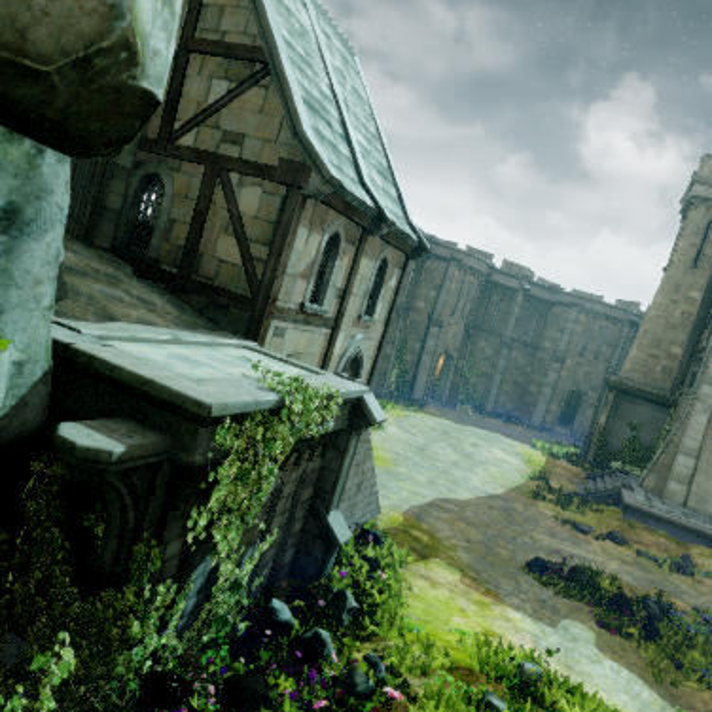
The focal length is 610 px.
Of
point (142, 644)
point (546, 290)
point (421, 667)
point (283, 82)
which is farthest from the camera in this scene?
point (546, 290)

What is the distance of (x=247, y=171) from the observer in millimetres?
12959

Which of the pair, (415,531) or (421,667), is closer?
(421,667)

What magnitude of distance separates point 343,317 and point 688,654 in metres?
11.0

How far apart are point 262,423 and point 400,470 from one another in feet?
45.9

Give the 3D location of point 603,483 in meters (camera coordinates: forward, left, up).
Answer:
(27.79, -11.04, -5.72)

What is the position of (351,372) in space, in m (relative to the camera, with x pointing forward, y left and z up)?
(18.93, 0.18, -0.49)

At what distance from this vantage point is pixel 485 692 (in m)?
7.89

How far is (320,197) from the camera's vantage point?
1271 cm

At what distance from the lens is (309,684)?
26.3 ft

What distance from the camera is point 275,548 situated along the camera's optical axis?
10.8 meters

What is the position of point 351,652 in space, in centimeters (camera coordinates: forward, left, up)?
(859, 8, -415)

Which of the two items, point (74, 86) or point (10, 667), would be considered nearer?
point (74, 86)

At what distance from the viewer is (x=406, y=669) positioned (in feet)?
28.8

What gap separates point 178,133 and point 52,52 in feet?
39.3

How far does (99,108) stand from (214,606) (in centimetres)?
772

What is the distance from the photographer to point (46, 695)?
15.5ft

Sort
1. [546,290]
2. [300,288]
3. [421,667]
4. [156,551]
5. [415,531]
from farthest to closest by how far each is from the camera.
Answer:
1. [546,290]
2. [415,531]
3. [300,288]
4. [421,667]
5. [156,551]

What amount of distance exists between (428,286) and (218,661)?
33.0m

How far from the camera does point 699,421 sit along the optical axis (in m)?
24.9

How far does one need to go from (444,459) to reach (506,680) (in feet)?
54.7

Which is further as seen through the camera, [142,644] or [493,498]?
[493,498]

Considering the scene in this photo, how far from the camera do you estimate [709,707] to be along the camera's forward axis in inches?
471
